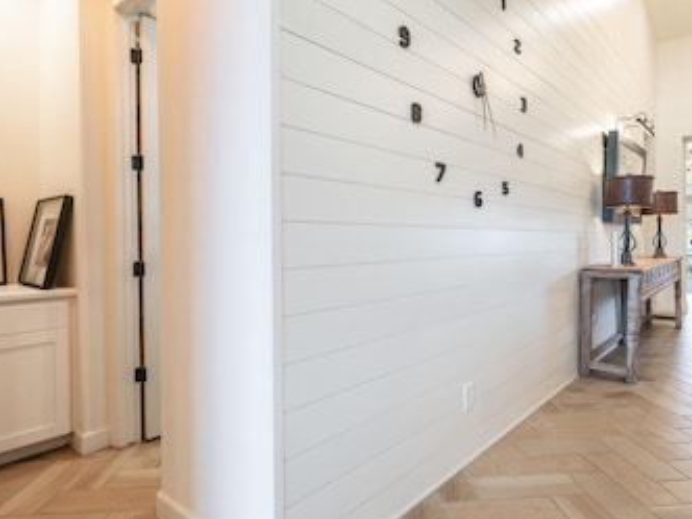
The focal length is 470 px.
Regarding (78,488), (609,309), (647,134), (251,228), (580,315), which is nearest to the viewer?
(251,228)

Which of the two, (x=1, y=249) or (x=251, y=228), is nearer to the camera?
(x=251, y=228)

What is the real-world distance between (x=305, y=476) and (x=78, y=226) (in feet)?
6.12

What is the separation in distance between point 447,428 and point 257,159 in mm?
1416

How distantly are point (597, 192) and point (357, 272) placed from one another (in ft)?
10.6

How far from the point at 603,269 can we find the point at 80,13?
11.9ft

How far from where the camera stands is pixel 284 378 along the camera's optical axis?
1.39m

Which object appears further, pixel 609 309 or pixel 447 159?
pixel 609 309

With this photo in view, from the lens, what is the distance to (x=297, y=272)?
1.40m

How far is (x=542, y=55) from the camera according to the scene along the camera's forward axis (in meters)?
2.86

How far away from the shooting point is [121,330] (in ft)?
8.56

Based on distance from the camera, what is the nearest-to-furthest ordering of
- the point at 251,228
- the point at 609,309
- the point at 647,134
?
the point at 251,228 < the point at 609,309 < the point at 647,134

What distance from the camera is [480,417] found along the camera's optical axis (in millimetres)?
2292

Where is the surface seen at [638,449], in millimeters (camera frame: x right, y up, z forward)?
(1461, -935, 2228)

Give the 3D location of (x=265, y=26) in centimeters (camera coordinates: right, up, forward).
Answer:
(-22, 66, 133)

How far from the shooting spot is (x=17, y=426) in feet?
8.03

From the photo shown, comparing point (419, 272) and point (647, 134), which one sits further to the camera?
point (647, 134)

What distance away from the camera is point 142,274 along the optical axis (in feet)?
8.73

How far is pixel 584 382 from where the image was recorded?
3.31m

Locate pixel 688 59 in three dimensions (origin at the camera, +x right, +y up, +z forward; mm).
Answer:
(4999, 2905, 6220)

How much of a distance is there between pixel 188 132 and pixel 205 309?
0.61 meters

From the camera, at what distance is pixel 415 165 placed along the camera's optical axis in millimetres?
1805

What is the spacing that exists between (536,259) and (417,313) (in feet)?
4.20
